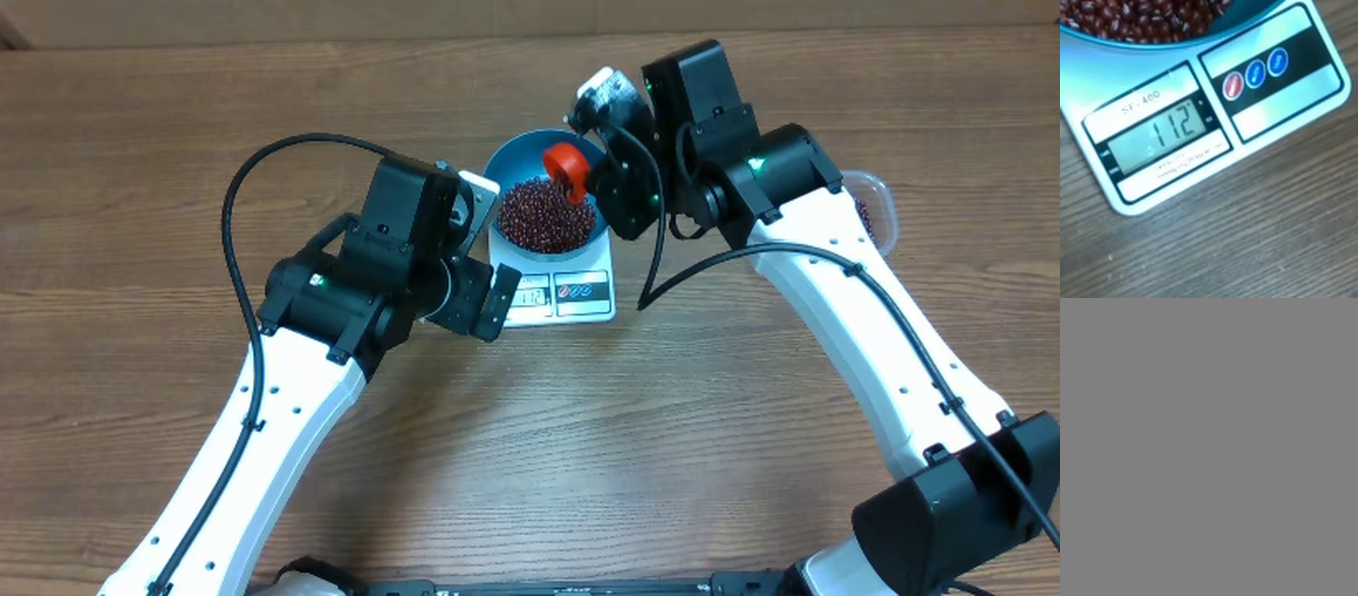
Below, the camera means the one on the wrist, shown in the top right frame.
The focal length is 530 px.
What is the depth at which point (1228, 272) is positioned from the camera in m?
0.31

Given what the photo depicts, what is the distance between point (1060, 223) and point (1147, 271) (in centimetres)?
5.6

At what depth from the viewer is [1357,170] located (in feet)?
1.08

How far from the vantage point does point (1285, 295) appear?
314 mm

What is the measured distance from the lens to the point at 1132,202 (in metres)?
0.29

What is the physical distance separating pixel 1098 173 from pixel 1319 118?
0.14 metres

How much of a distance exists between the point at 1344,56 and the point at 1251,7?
3.83 inches

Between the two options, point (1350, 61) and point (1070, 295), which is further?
point (1350, 61)

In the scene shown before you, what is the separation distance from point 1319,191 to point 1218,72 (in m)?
0.09

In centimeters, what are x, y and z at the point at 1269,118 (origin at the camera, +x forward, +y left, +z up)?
(30.6, -3.2, 1.7)

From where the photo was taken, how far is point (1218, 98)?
29.9 centimetres

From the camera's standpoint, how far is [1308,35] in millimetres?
311

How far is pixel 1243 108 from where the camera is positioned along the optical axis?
11.91 inches

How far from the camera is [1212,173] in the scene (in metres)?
0.30

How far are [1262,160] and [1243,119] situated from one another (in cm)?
3.1

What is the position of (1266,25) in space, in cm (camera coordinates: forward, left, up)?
(30.5, -3.0, 6.9)

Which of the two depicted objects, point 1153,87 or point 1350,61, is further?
point 1350,61

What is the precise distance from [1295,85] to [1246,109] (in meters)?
0.03

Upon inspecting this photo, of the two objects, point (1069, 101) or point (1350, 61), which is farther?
point (1350, 61)

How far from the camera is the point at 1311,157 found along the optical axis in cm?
32.5

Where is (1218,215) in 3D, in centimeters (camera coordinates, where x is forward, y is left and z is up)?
(31.1, -0.4, -3.8)
